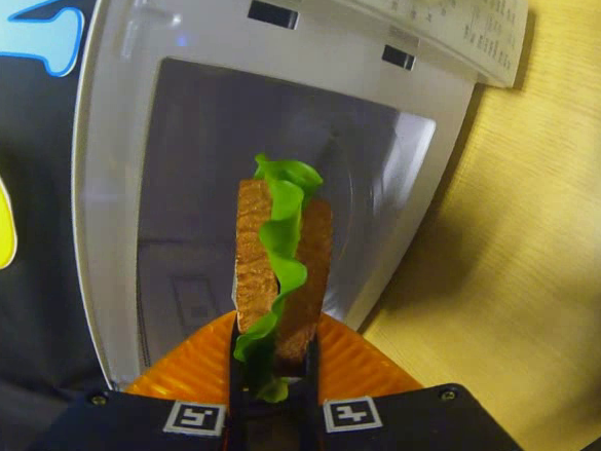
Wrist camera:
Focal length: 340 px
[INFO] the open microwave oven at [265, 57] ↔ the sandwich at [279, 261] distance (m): 0.10
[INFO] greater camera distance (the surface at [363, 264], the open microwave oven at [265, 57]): surface at [363, 264]
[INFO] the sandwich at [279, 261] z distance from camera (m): 0.11
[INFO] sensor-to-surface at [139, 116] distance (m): 0.11
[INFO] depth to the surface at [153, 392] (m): 0.08
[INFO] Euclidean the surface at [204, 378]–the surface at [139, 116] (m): 0.11
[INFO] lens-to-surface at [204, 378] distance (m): 0.09
